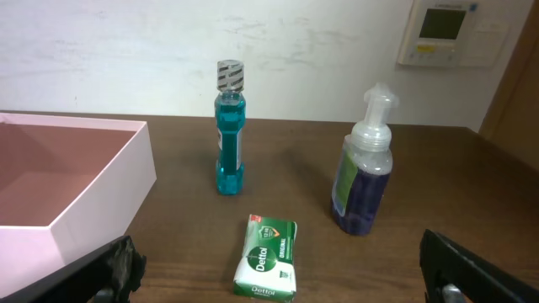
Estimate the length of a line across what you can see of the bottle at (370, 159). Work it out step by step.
Physical span ≈ 5.5 cm
Edges: (342, 152), (392, 165)
Apparent span = √((392 − 342)² + (165 − 152)²) = 52 px
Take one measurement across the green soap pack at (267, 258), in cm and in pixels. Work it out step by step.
Physical span ≈ 4.8 cm
Edges: (242, 254), (292, 262)
Apparent span = √((292 − 242)² + (262 − 254)²) = 51 px
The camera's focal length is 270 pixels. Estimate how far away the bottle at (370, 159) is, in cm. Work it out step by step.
Depth = focal length × physical span ÷ apparent span = 270 × 5.5 ÷ 52 = 28.6 cm
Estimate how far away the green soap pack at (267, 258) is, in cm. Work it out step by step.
Depth = focal length × physical span ÷ apparent span = 270 × 4.8 ÷ 51 = 25.4 cm
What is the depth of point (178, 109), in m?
0.613
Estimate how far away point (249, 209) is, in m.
0.363
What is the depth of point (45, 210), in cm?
33.3
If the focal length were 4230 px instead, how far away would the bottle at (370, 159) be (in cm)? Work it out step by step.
Depth = focal length × physical span ÷ apparent span = 4230 × 5.5 ÷ 52 = 447.4 cm
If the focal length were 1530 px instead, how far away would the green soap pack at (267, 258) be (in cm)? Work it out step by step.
Depth = focal length × physical span ÷ apparent span = 1530 × 4.8 ÷ 51 = 144.0 cm
